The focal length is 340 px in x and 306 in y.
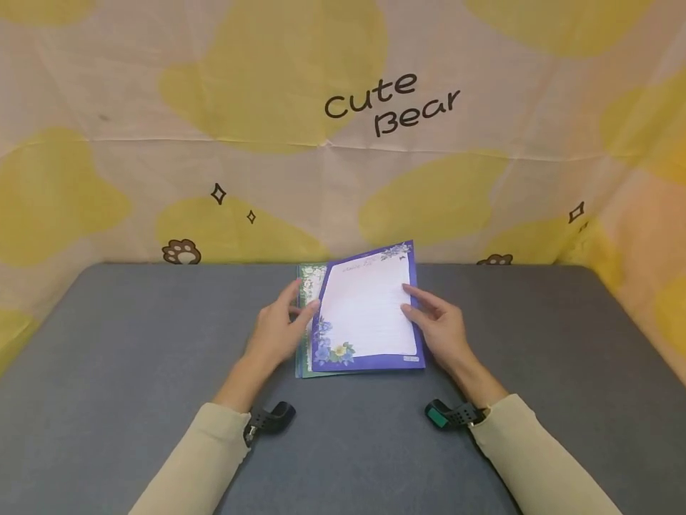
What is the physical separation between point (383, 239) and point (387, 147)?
19.5 centimetres

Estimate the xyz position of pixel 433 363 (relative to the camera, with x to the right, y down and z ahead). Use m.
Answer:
(0.137, 0.179, 0.518)

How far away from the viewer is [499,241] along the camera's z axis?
64.7 centimetres

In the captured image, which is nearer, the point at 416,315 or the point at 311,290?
the point at 416,315

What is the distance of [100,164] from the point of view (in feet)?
1.721

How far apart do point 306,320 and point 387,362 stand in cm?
13.7

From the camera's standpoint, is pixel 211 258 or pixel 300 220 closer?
pixel 300 220

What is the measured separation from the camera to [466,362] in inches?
18.20

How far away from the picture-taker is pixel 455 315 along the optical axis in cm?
50.2

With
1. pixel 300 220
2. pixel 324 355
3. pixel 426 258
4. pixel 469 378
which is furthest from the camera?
pixel 426 258

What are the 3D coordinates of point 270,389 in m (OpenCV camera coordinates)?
(-0.105, 0.211, 0.484)

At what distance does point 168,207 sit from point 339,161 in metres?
0.319

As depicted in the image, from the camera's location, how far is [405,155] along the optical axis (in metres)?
0.520

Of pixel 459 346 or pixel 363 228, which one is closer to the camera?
pixel 459 346

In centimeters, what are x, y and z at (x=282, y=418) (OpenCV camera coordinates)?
(-7.8, 22.8, 42.9)

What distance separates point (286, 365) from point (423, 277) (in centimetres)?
34.5

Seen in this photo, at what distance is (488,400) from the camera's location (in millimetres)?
431

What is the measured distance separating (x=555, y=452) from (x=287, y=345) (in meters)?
0.339

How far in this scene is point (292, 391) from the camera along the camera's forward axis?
19.14 inches

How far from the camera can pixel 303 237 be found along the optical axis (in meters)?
0.636

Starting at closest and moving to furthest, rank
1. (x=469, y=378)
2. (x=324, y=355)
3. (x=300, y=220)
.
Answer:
(x=469, y=378) < (x=324, y=355) < (x=300, y=220)

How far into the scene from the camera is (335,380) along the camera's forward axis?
49.9 centimetres

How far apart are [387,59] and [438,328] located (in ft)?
1.321
